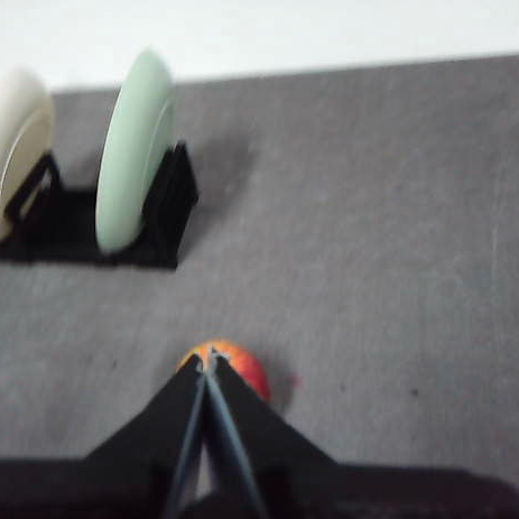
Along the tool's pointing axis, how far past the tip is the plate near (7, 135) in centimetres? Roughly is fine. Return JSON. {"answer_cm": 36}
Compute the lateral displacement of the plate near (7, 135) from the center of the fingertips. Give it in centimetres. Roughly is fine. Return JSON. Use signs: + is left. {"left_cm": 19}
